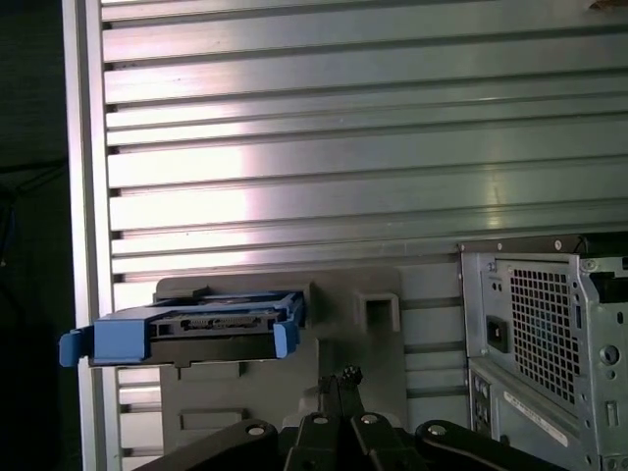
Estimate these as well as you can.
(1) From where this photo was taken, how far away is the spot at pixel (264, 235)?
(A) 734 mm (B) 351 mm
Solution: B
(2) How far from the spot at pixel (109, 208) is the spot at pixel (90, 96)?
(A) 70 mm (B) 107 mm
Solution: B
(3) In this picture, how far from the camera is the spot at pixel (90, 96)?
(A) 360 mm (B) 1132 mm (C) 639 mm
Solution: A
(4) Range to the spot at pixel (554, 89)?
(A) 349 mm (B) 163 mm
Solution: A
